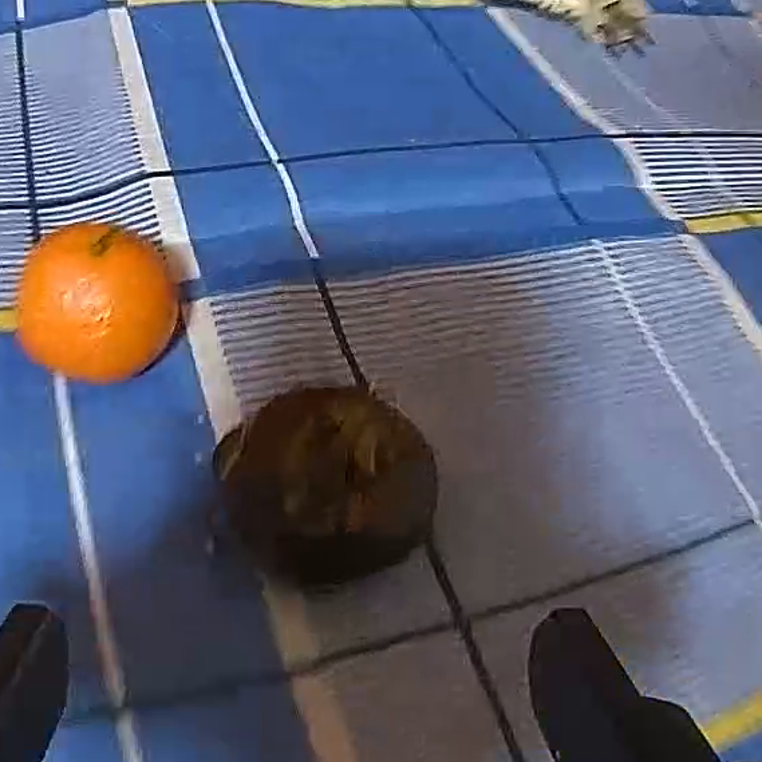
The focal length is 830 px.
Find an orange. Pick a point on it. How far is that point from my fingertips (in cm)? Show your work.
Where the fingertips would meet: pixel (294, 612), depth ≈ 13.1 cm
Orange: pixel (98, 295), depth ≈ 18.7 cm
Forward = object depth - fingertip depth = 18.7 - 13.1 = 5.6 cm
Right of the fingertips ≈ -4.6 cm
Down from the fingertips ≈ -5.9 cm
Straight-line distance = √(forward² + right² + down²) = √(5.6² + (-4.6)² + (-5.9)²) = 9.3 cm
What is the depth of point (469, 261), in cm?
24.2
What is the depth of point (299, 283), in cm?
22.9
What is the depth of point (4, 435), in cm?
19.2
